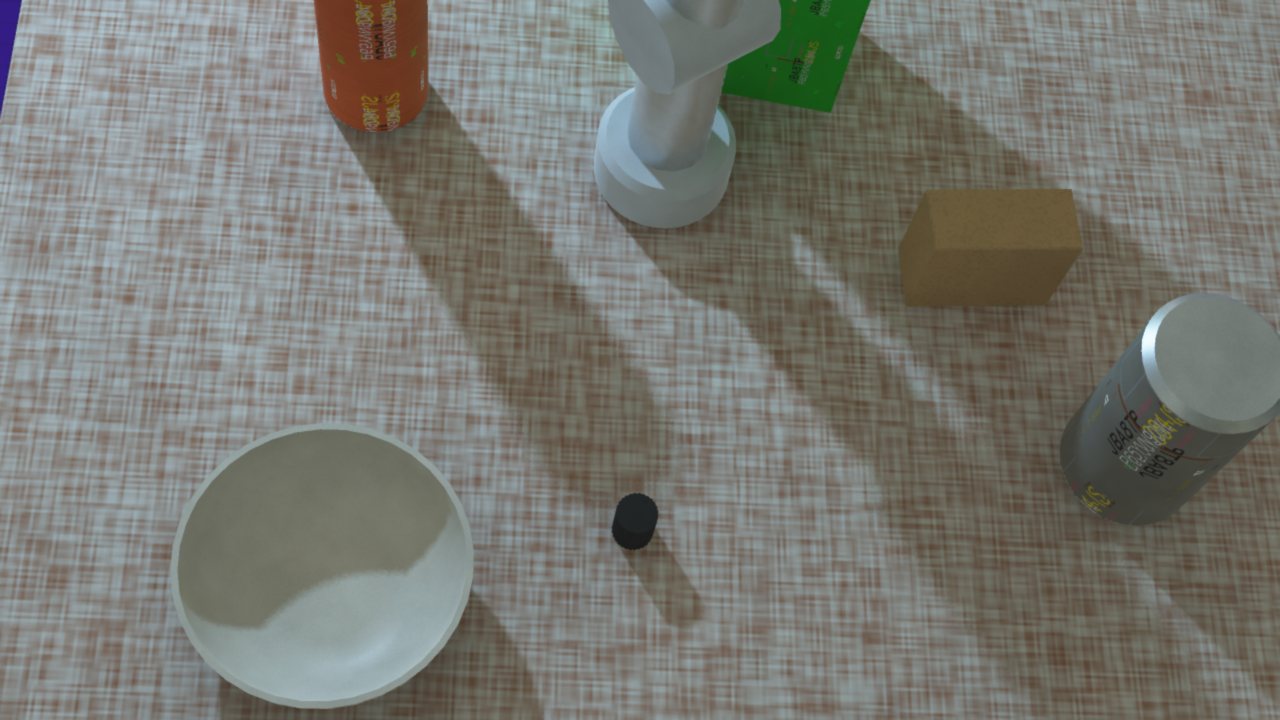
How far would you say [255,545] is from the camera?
2.662 feet

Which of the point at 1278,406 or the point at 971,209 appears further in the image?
the point at 971,209

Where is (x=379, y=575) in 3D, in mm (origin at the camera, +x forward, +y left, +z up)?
(813, 117, -97)

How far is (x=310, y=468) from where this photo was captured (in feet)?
2.681

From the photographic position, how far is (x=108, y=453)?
0.829 metres

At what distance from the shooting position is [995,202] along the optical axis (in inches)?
33.96

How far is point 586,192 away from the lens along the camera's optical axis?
0.913 meters

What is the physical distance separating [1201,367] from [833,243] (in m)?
0.214

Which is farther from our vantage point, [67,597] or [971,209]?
[971,209]

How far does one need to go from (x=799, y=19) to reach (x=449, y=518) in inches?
11.66

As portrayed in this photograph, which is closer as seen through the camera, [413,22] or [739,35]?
[739,35]

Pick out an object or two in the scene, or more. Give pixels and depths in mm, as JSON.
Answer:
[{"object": "can", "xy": [1173, 409], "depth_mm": 759}, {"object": "box", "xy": [989, 247], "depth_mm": 852}]

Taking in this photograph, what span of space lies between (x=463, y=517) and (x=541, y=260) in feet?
0.519

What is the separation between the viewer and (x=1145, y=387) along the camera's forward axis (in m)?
0.769

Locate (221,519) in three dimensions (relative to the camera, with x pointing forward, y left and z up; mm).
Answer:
(801, 185, -71)

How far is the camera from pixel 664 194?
87.8 cm

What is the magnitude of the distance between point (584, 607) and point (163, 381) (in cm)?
22.4

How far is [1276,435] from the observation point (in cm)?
89.3
